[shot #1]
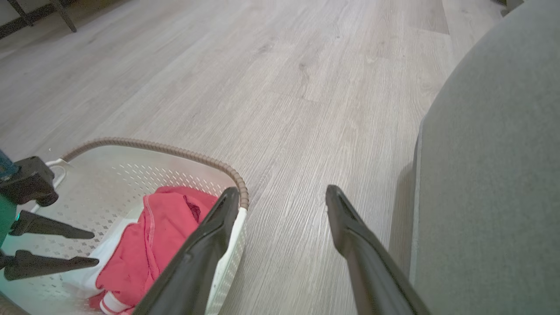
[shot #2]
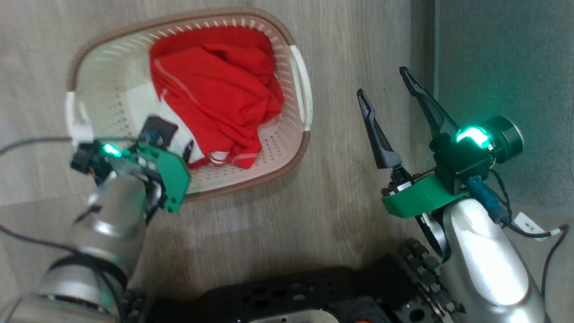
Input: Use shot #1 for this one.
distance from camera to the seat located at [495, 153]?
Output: Looks like 0.176m.
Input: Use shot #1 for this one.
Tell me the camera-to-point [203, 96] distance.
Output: Approximately 0.621m.
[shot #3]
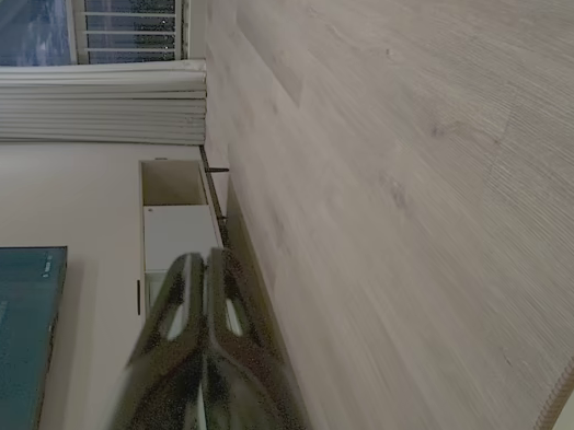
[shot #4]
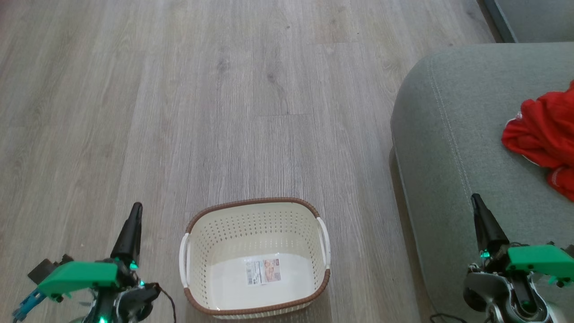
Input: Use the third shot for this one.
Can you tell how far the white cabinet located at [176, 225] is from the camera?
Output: Estimated at 2.279m.
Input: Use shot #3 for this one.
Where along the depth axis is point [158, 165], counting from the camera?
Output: Point [158, 165] sits about 2.789m away.
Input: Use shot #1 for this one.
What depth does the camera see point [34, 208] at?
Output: The camera is 0.269m from point [34, 208].
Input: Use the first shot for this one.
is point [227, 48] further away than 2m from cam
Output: no
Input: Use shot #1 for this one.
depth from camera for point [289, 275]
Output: I'd estimate 0.349m.
